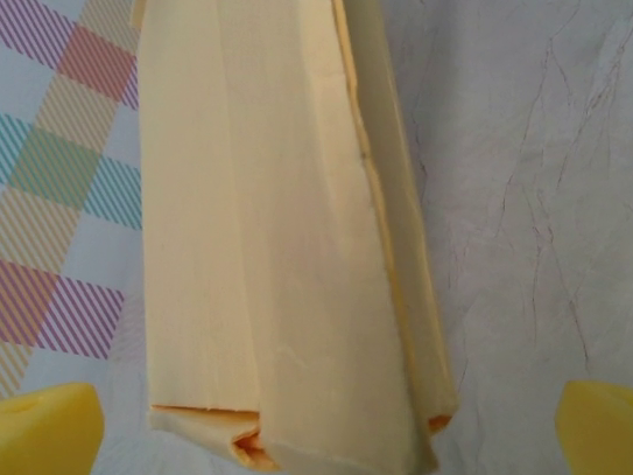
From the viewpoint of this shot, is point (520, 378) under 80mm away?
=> No.
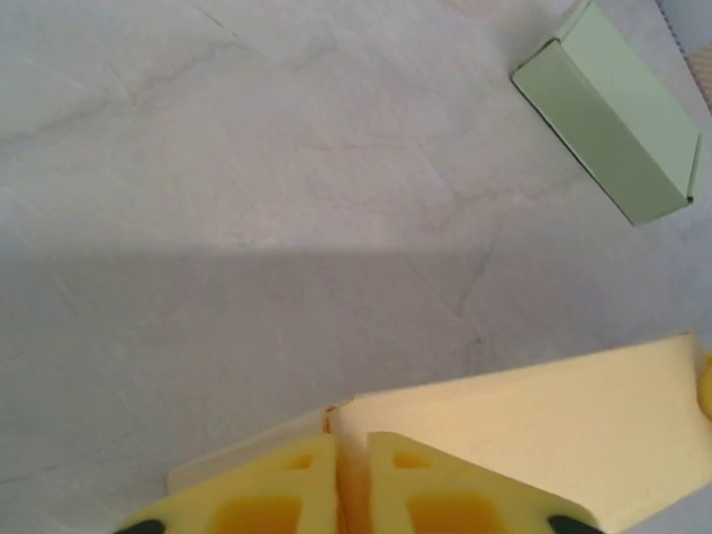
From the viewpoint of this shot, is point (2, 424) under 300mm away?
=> Yes.
